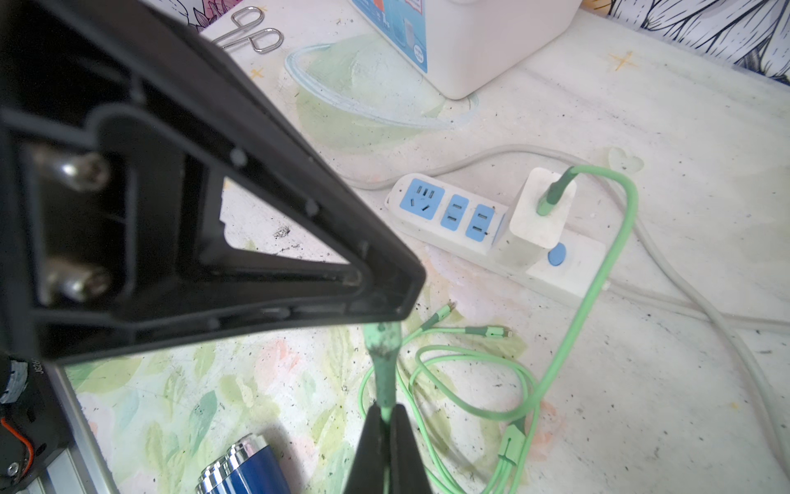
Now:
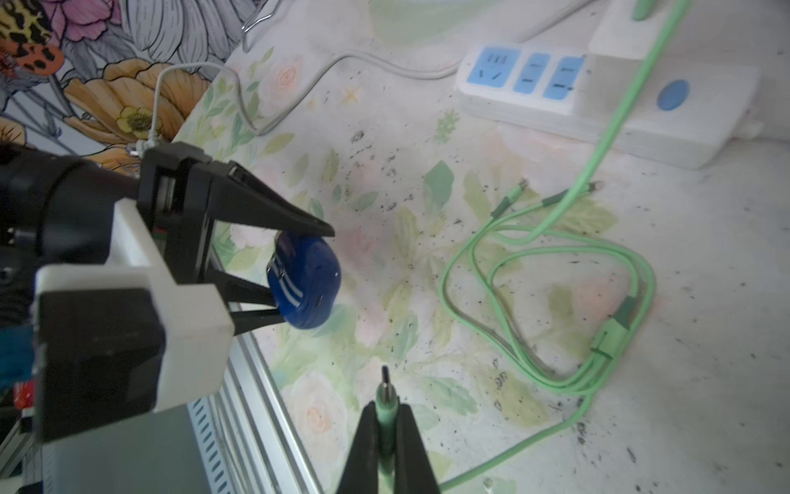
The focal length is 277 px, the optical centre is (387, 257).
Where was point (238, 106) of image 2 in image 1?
hidden
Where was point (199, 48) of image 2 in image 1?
hidden
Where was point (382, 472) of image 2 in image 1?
on the gripper
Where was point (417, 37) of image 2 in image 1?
[348, 143]
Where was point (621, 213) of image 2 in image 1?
[528, 340]
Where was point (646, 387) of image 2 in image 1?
out of view
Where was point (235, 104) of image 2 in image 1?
hidden
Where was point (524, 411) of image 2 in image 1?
out of view
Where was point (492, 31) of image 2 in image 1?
[417, 158]
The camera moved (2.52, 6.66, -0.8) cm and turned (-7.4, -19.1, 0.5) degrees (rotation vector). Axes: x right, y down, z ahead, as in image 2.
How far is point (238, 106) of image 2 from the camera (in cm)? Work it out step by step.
Same point in image 1: hidden, so can't triangulate
Depth: about 43.7 cm
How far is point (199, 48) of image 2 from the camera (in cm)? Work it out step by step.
Same point in image 1: hidden, so can't triangulate
Depth: about 49.7 cm
